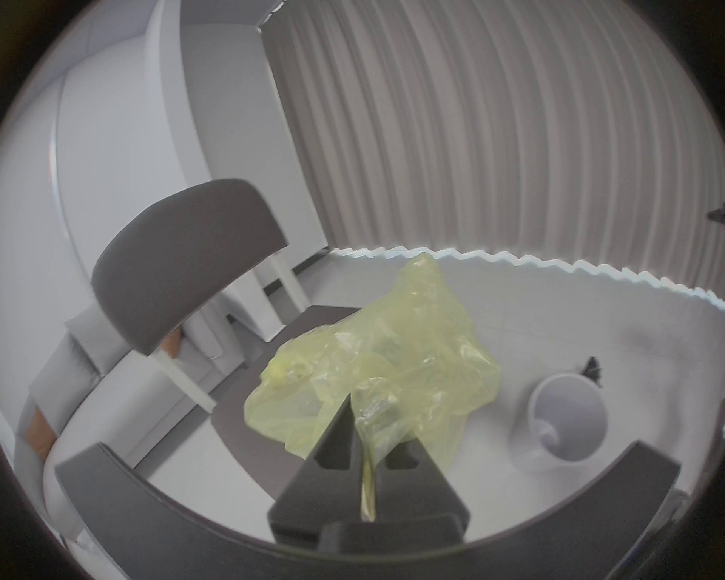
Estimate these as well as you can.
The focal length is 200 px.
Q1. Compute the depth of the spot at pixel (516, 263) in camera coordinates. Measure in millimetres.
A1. 1134mm

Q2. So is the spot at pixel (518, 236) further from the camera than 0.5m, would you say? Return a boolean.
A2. True

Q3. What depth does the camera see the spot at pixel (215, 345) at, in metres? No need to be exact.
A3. 0.71m

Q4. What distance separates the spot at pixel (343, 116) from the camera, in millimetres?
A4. 1236mm

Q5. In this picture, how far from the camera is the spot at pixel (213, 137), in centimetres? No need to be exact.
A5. 106cm

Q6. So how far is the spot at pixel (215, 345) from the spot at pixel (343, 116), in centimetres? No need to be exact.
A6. 178cm

